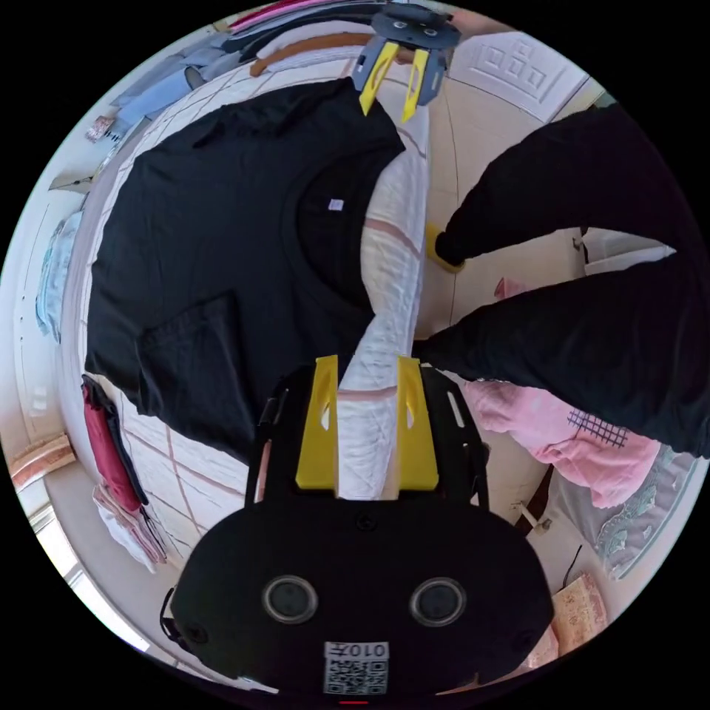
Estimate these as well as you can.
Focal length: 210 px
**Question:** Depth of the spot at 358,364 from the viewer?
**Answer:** About 23.3cm.

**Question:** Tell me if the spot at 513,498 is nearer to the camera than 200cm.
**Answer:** Yes.

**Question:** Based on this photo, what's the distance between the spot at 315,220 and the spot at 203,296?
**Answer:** About 17.2cm.

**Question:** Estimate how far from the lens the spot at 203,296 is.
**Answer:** About 21.9cm.

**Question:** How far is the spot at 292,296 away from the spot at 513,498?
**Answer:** About 157.9cm.

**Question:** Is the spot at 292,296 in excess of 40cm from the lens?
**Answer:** No.

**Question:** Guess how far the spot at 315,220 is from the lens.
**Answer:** About 20.1cm.

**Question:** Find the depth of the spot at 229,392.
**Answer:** About 23.1cm.

